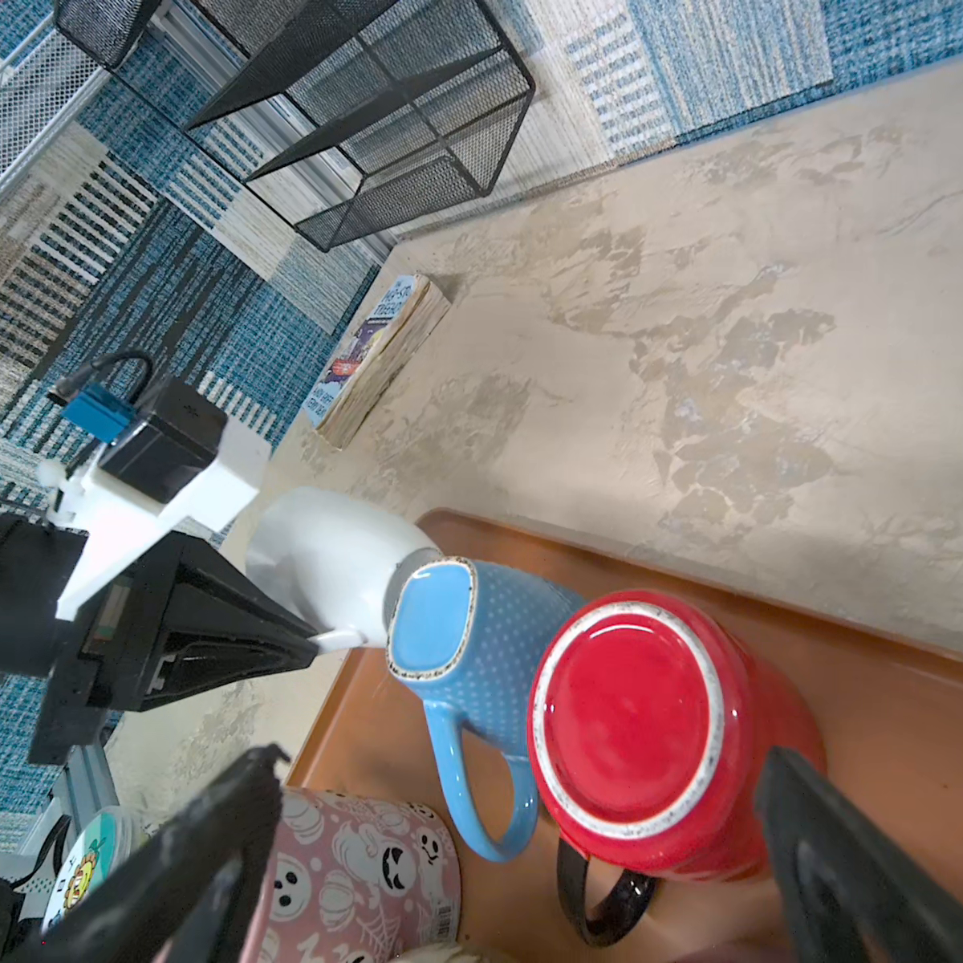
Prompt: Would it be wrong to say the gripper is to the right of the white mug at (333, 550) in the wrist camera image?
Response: No

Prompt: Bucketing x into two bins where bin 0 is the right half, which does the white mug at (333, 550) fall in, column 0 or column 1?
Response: Column 1

